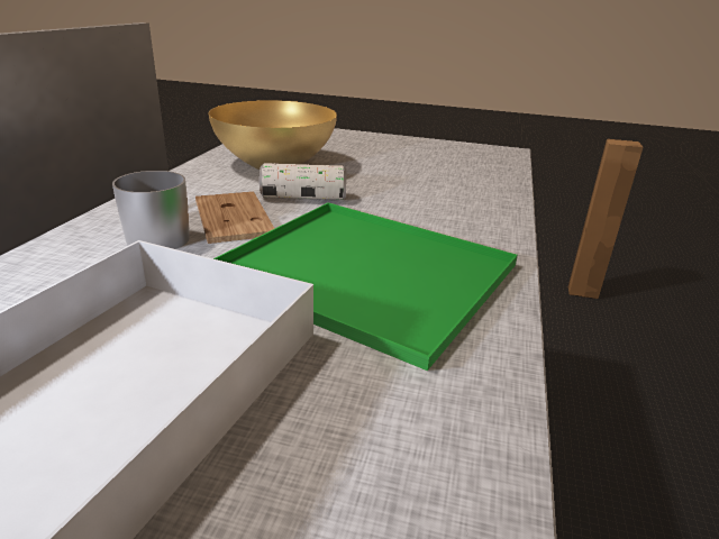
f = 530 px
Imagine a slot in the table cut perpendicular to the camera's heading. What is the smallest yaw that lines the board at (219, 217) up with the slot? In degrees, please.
69
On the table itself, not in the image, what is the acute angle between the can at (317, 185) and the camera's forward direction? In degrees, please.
87
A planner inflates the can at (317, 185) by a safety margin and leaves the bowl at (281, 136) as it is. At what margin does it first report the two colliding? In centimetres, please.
4.8
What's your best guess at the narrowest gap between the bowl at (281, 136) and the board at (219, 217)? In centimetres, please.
8.6
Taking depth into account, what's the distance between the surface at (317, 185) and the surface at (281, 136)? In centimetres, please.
12.0
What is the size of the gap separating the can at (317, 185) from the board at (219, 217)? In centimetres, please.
0.7
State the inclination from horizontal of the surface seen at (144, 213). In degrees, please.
88
